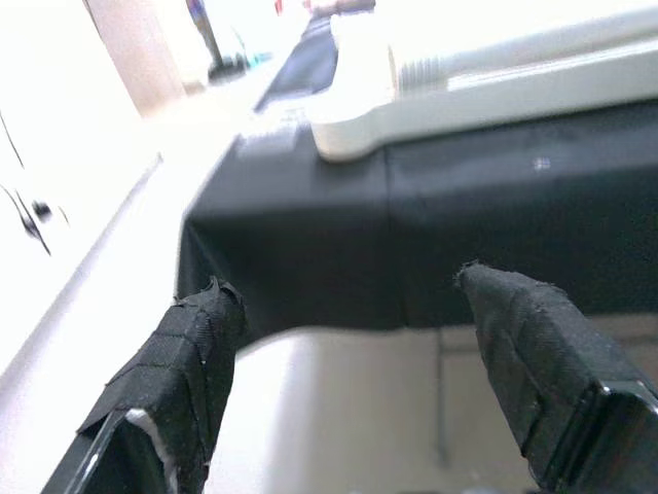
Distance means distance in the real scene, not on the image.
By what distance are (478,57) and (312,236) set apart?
176 millimetres

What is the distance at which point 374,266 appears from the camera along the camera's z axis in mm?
309

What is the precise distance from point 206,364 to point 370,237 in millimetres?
227

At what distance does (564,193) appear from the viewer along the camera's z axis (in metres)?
0.258

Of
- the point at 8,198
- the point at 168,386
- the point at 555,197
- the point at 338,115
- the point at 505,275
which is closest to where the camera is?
the point at 168,386

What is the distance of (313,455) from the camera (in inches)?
31.85

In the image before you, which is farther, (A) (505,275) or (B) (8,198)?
(B) (8,198)

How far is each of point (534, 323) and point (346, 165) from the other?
0.915 ft

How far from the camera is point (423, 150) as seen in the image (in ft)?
1.065

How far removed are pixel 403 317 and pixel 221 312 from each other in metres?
0.259

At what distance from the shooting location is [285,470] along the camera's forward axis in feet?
2.615

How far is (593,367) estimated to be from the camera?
0.062 metres

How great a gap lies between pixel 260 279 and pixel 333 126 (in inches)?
5.30

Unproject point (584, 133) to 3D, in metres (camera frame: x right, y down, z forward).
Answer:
(0.177, -0.080, 0.291)

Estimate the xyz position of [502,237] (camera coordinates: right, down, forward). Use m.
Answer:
(0.112, -0.007, 0.275)

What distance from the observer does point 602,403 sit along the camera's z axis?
6.0 centimetres

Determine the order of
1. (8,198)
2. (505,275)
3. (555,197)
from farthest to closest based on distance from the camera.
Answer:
1. (8,198)
2. (555,197)
3. (505,275)

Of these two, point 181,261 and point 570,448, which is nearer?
point 570,448

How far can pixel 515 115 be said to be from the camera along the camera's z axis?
31.2 centimetres

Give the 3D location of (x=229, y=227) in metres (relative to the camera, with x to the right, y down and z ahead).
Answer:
(-0.079, -0.015, 0.325)

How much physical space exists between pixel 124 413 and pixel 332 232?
0.249m

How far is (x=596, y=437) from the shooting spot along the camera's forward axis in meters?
0.062

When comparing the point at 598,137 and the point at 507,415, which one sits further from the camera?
the point at 598,137
